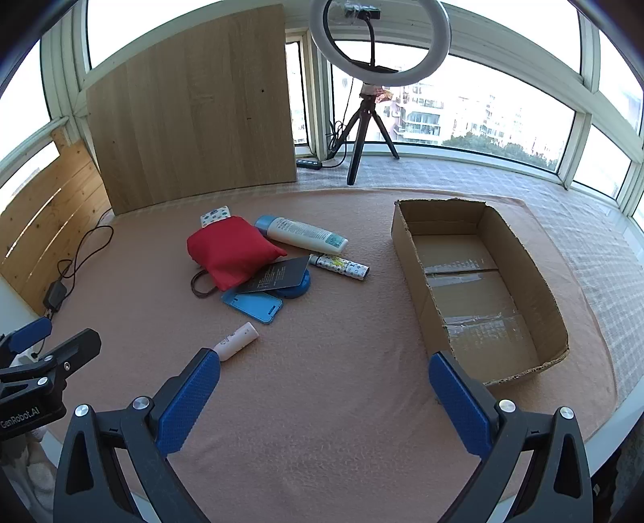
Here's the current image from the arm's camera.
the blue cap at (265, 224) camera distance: 36.5 centimetres
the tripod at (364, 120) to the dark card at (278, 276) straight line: 37.0 centimetres
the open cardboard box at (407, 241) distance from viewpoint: 28.1 centimetres
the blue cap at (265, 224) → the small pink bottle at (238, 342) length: 18.9 centimetres
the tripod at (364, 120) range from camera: 43.0 centimetres
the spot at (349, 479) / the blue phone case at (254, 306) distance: 22.5 centimetres
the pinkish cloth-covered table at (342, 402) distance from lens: 22.4 centimetres
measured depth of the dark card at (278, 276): 31.3 centimetres
